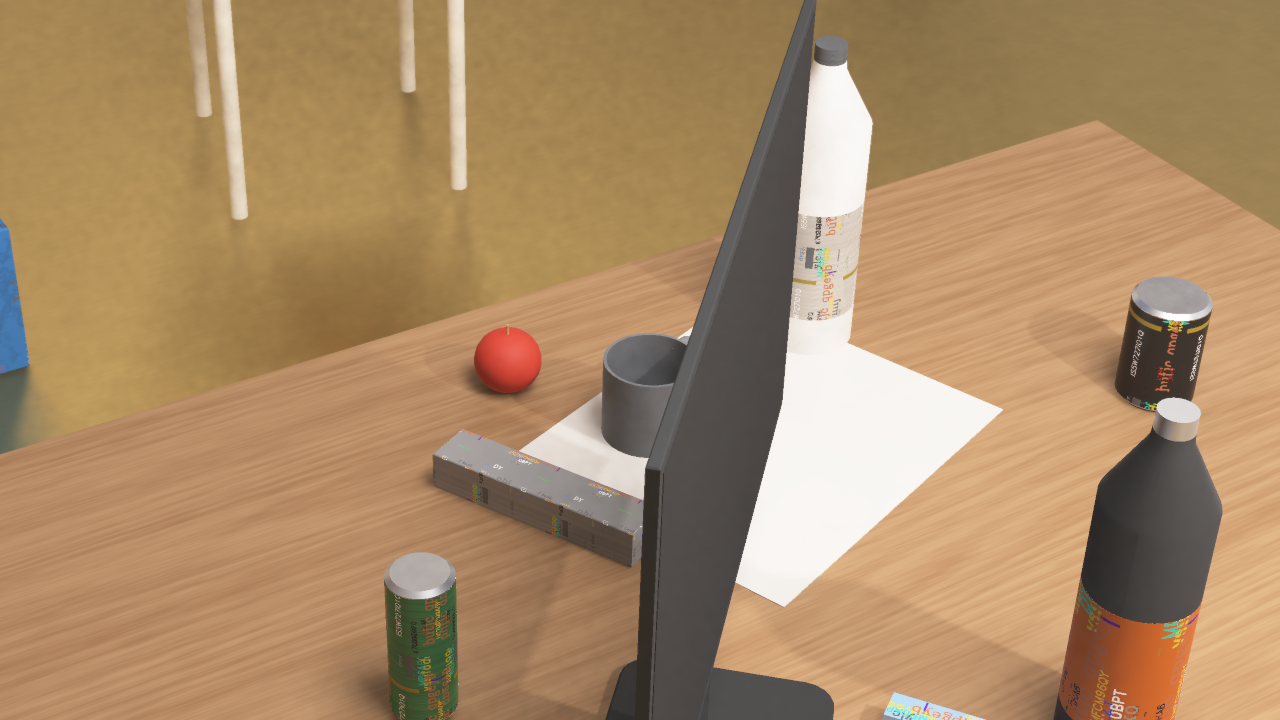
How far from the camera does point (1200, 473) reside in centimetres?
149.0

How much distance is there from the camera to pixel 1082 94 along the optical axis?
13.397ft

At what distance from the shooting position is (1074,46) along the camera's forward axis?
4256 millimetres

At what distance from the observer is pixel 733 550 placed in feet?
4.992

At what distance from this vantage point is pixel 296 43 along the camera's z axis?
4.157 metres

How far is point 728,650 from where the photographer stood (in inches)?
67.84

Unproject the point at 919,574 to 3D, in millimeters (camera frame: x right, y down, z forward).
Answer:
(236, 181, 1810)

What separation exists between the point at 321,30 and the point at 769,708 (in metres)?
2.808

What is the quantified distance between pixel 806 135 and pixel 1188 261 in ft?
1.731

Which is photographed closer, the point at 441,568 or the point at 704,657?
the point at 704,657

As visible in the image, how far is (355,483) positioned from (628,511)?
255 mm

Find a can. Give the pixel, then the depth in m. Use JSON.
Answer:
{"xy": [421, 637], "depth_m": 1.586}

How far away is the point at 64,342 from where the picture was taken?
328.2 cm

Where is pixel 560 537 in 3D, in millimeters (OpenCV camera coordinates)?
(-68, 152, 1830)

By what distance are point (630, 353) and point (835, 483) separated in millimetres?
223

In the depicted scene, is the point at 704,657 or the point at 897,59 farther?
the point at 897,59

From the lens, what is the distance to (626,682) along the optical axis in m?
1.674

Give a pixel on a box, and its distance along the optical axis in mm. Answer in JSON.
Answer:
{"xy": [541, 496], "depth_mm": 1821}

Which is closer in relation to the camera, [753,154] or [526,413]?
[753,154]
